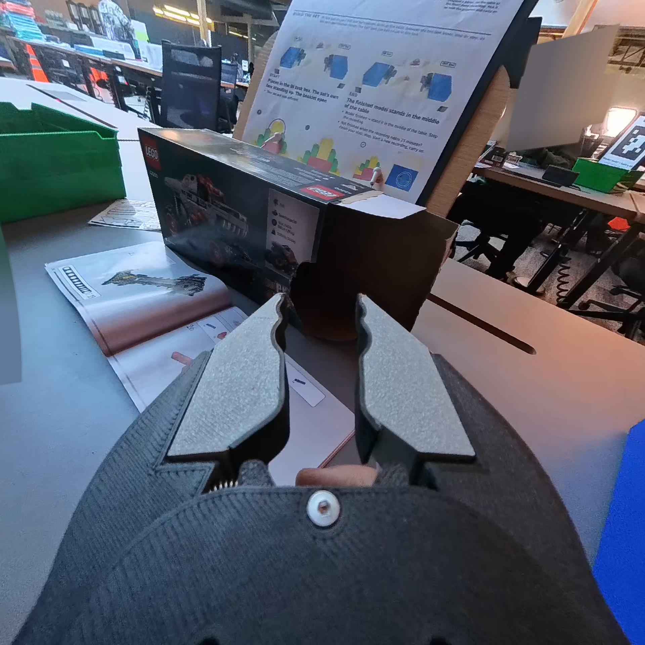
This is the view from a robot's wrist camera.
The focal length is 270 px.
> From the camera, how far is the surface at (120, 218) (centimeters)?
Maybe 43.0 cm.
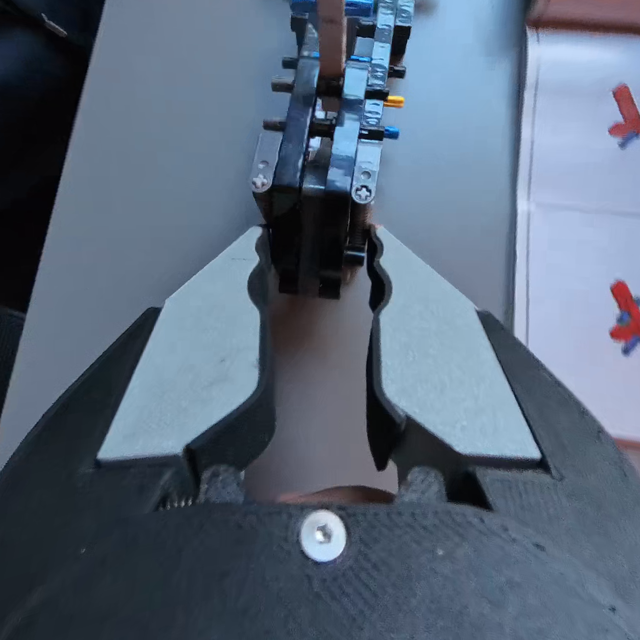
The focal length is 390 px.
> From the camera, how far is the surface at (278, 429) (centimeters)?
Maybe 17.4 cm.
